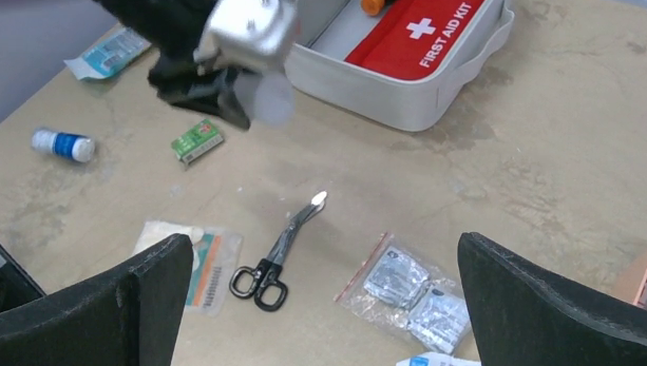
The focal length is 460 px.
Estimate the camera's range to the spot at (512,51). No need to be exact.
About 22 in.
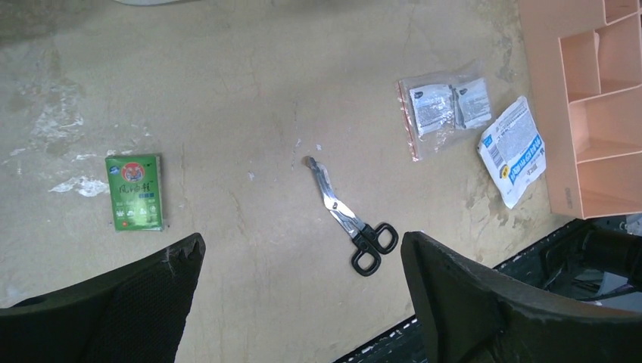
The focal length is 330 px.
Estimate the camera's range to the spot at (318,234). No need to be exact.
About 13 in.
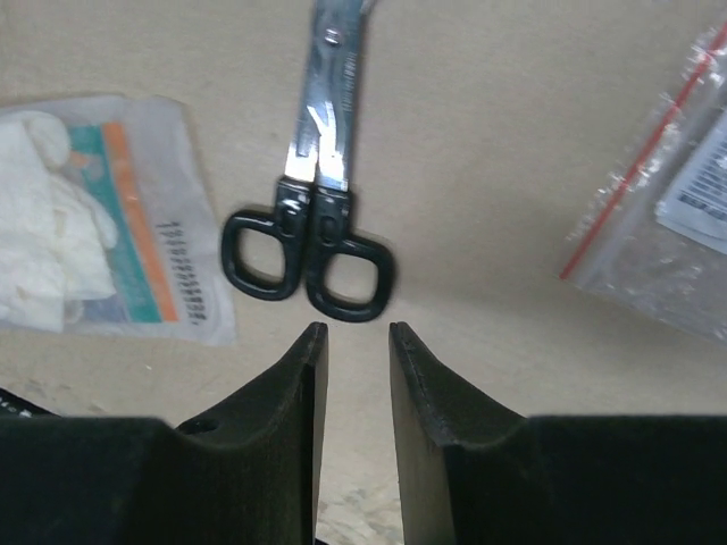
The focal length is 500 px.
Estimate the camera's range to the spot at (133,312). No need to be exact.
About 8 in.
